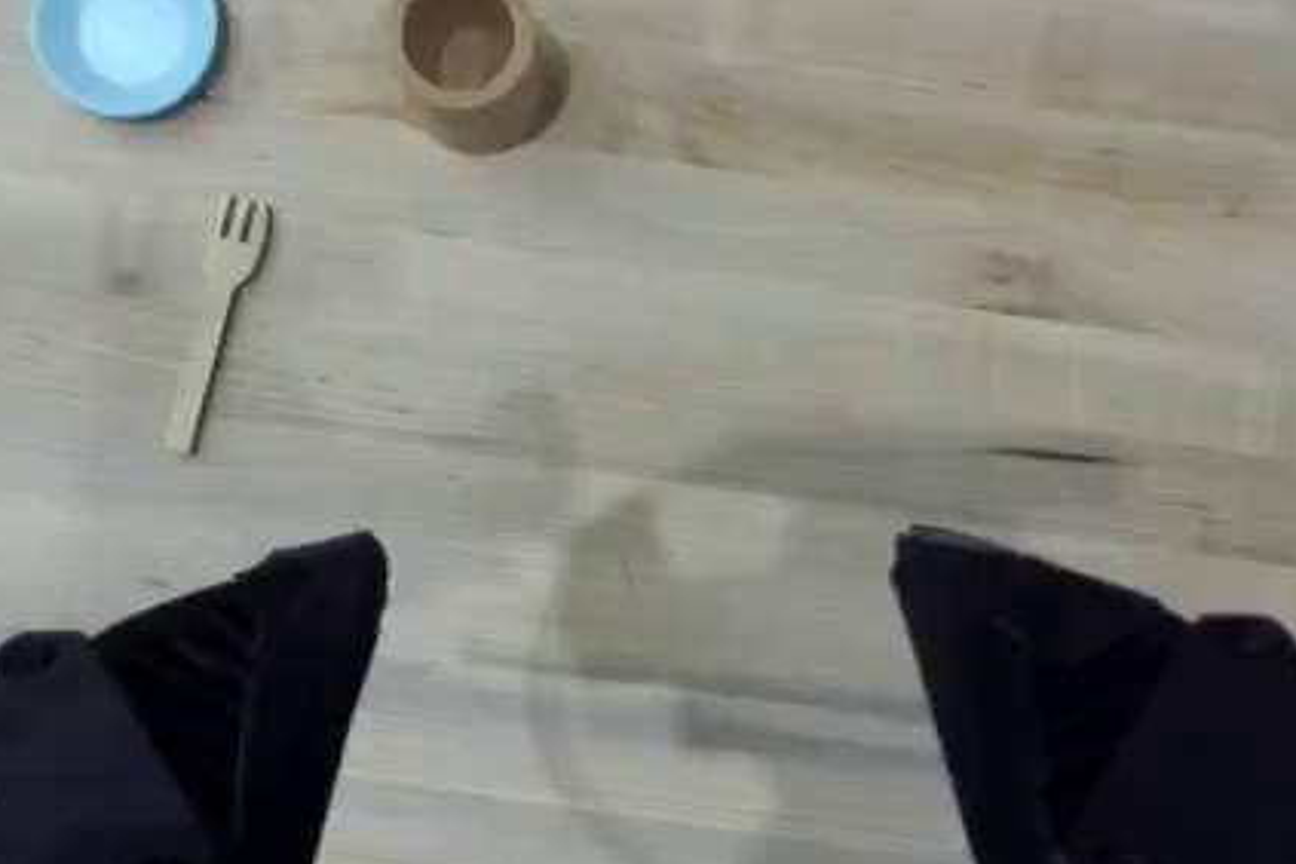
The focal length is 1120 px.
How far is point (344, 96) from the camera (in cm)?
48.6
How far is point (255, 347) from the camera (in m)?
0.485
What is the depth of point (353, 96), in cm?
48.6
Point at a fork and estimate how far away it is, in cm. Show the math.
Pixel: (240, 237)
Opposite edges: (174, 449), (251, 200)
Size in the image = sqrt((251 - 174)^2 + (449 - 200)^2) = 261 px
Real size: about 11.3 cm
Depth = focal length * real size / size in the image = 1120 * 11.3 / 261 = 48.5 cm
